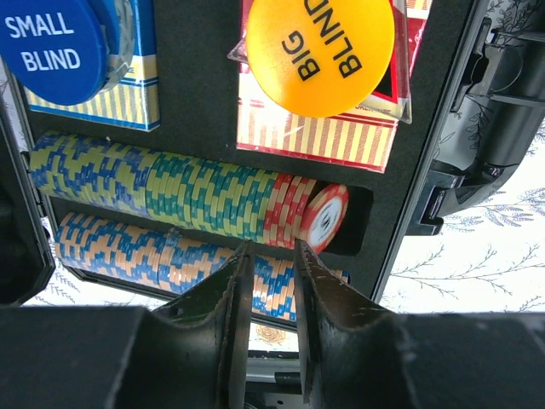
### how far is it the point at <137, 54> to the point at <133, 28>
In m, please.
That's roughly 0.010 metres.

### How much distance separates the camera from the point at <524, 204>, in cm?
19.5 centimetres or so.

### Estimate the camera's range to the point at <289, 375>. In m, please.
Around 0.321 metres.

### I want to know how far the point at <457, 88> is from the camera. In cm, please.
I'd say 12.7 centimetres.

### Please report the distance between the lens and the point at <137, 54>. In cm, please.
Its depth is about 13.7 centimetres.

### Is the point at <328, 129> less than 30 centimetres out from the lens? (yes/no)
yes

